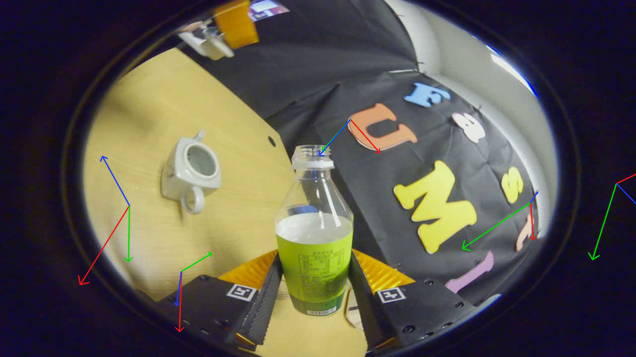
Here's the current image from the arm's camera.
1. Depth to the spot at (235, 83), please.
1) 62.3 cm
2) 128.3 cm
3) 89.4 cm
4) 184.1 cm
1
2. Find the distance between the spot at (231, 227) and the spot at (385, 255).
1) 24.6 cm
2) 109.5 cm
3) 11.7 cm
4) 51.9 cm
4
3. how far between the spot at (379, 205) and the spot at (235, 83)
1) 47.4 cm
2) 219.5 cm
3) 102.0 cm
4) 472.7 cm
3
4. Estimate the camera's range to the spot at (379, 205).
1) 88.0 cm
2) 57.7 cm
2
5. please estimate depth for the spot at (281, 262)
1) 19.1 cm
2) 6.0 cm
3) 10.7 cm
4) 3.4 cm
3
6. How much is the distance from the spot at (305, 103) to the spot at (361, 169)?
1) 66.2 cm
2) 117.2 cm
1
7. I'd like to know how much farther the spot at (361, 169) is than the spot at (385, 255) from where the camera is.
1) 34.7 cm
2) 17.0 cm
2
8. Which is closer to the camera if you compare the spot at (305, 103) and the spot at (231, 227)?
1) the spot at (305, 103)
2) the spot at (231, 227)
2
